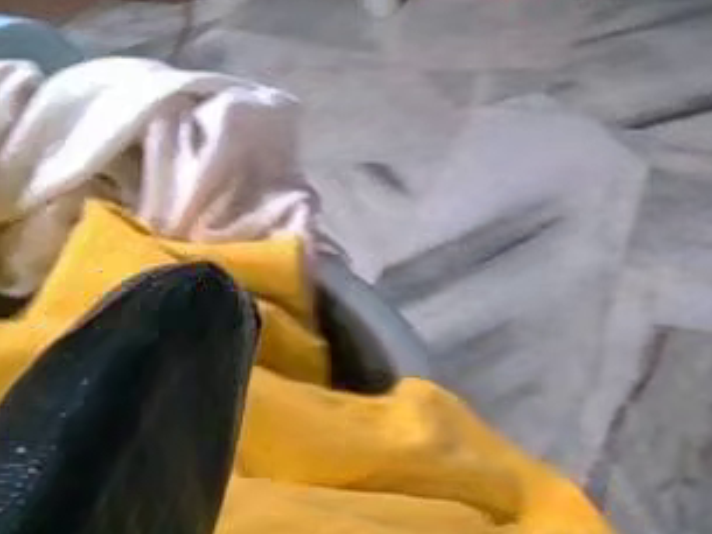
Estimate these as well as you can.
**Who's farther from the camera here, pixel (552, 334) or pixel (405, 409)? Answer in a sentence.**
Of the two, pixel (552, 334) and pixel (405, 409), the farther is pixel (552, 334).

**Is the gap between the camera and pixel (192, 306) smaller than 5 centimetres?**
No.

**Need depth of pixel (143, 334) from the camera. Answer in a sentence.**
Pixel (143, 334) appears at a camera distance of 8.1 centimetres.

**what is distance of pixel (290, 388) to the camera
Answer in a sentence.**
Relative to the camera, pixel (290, 388) sits at a depth of 28.5 centimetres.

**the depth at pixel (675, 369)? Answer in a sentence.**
In this image, the depth of pixel (675, 369) is roughly 107.6 centimetres.

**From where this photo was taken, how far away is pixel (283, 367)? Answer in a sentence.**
The camera sees pixel (283, 367) at a depth of 34.6 centimetres.

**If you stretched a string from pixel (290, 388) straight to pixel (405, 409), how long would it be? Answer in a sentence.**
The distance separating pixel (290, 388) and pixel (405, 409) is roughly 3.5 centimetres.

